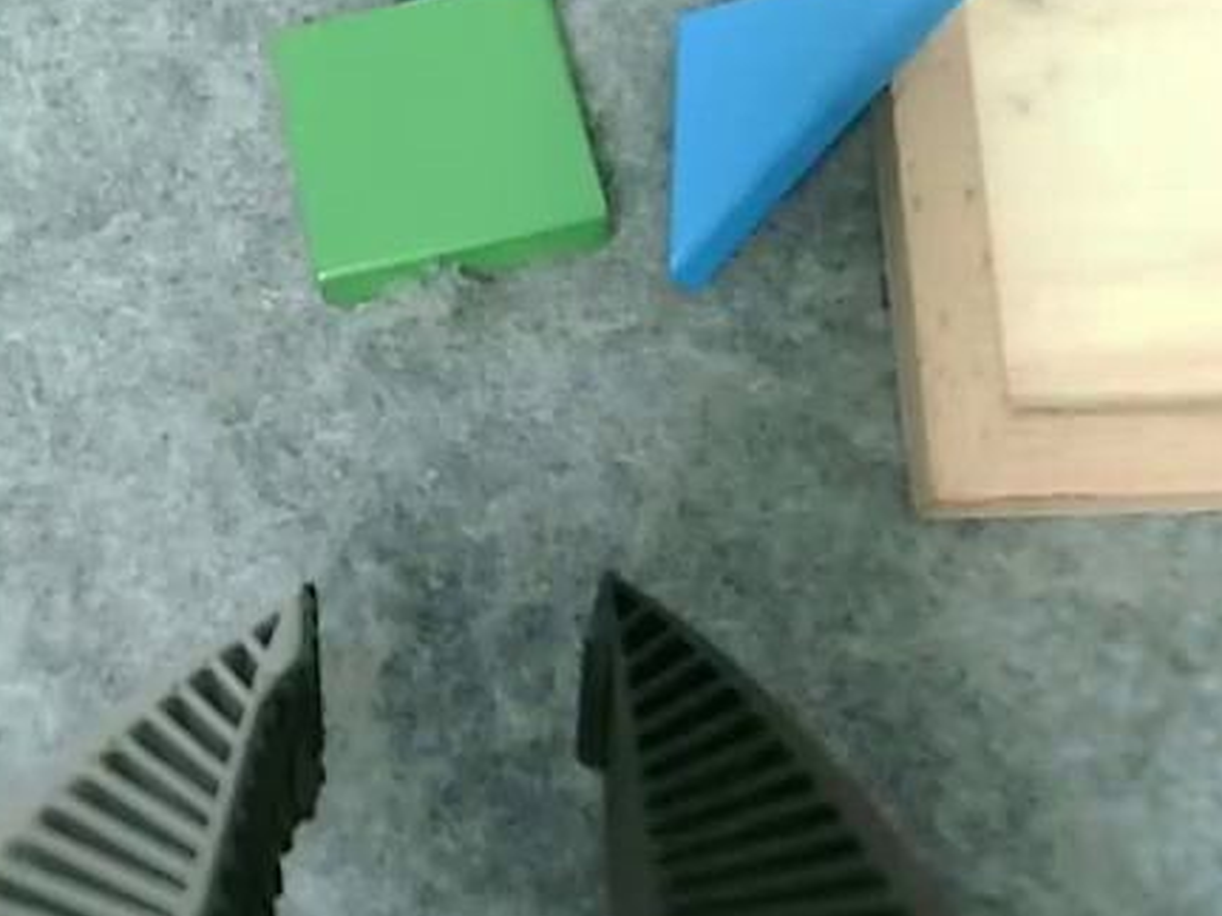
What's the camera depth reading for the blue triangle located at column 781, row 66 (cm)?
14.7 cm.
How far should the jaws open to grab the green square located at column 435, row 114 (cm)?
3.4 cm.
